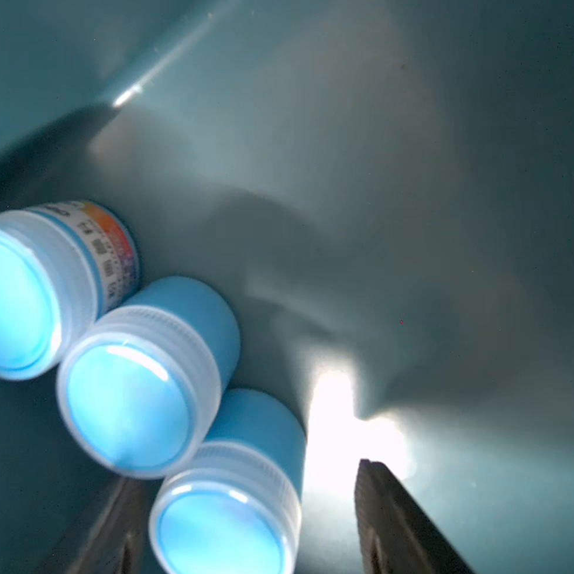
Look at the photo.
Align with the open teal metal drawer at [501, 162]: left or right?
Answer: Right
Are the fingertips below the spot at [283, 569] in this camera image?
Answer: No
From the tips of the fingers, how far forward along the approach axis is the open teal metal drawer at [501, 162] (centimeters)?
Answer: 2.8 cm
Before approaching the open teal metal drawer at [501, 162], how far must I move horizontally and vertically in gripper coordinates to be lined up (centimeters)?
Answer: 5.6 cm to the right, 6.7 cm up
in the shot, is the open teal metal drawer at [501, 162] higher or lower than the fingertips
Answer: Higher
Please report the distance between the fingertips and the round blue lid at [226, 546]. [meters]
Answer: 0.013 m
